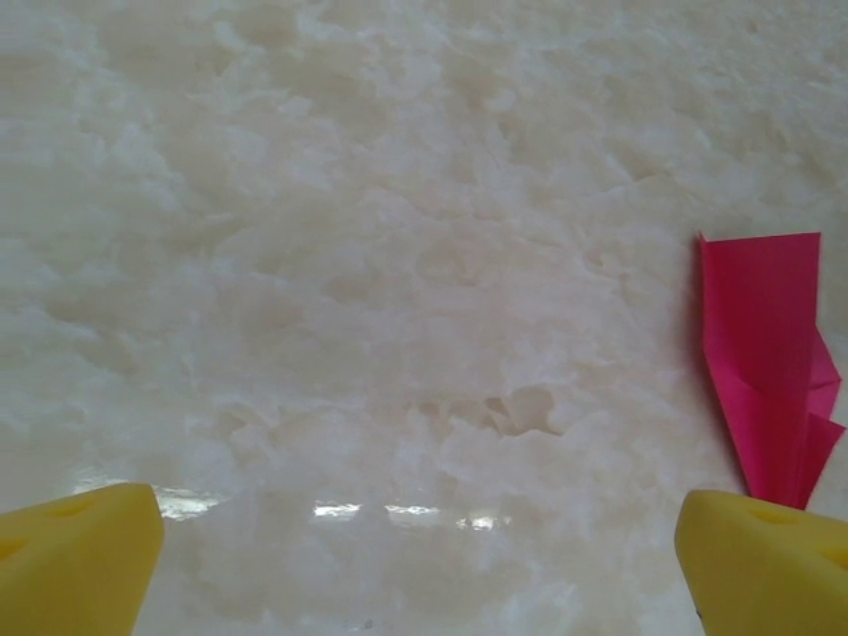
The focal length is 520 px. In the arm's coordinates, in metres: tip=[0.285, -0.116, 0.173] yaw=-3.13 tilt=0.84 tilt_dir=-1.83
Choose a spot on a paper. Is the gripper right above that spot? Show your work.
Paper: at (775, 378)
Where the gripper would land: (316, 509)
Offset right in the image ~ 0.247 m
Offset up in the image ~ 0.070 m
Image right, in the arm's axes = (cos(yaw), sin(yaw)) = (cos(-3.13), sin(-3.13)) = (-1.000, -0.012)
Image up, in the arm's axes = (-sin(yaw), cos(yaw)) = (0.012, -1.000)
Move = offset right * image right + offset up * image up = 0.247 * (-1.000, -0.012) + 0.070 * (0.012, -1.000) = (-0.246, -0.073) m
Target = tip + move = (0.285, -0.116) + (-0.246, -0.073) = (0.039, -0.189) m
Distance to move = sqrt((-0.246)**2 + (-0.073)**2) = 0.257 m
Lined up (within 0.02 m)? 0.257 >= 0.02, so no
